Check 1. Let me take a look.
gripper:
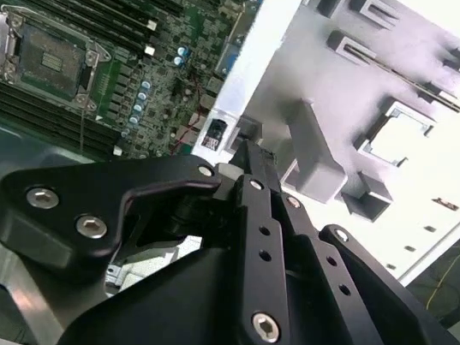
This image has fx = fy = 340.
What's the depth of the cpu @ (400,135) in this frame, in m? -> Close to 0.354 meters.
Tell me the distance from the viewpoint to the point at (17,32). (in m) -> Looks like 0.314 meters.
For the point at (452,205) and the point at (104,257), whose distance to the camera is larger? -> The point at (452,205) is the farther one.
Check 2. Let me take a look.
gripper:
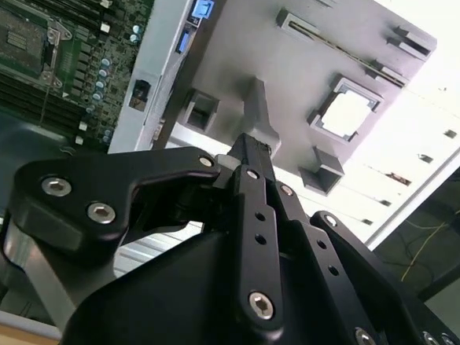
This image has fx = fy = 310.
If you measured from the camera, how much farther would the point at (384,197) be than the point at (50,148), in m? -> My estimate is 0.080 meters.
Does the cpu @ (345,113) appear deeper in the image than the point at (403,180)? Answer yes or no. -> No
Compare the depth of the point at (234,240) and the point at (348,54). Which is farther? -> The farther one is the point at (348,54).
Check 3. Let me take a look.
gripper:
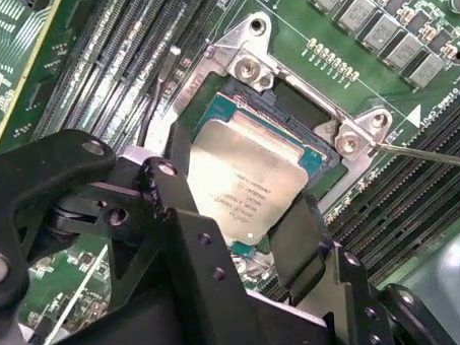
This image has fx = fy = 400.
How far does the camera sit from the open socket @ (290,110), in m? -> Roughly 0.151 meters from the viewpoint.
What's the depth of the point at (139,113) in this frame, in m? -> Roughly 0.153 meters from the viewpoint.
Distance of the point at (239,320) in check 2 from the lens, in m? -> Around 0.059 meters.
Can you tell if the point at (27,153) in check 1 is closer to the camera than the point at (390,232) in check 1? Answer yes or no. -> Yes
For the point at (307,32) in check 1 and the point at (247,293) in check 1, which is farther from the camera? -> Probably the point at (307,32) in check 1.
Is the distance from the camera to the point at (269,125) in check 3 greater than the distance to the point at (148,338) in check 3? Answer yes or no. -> Yes
